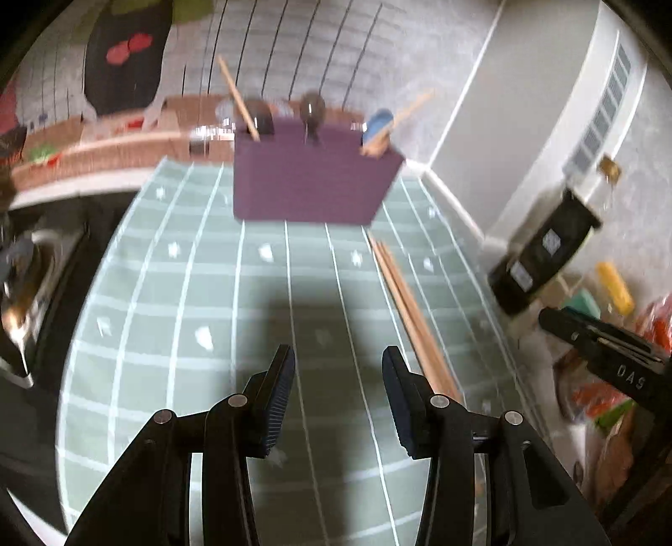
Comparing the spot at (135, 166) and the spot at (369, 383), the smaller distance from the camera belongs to the spot at (369, 383).
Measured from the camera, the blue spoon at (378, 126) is 11.1 in away.
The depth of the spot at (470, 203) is 13.2 in.
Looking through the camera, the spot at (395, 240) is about 13.2 in away.
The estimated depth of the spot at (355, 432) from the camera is 6.6 in.
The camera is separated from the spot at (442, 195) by 14.8 in.
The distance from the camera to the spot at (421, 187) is 16.1 in.
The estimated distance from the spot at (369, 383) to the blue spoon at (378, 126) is 11.6 in.
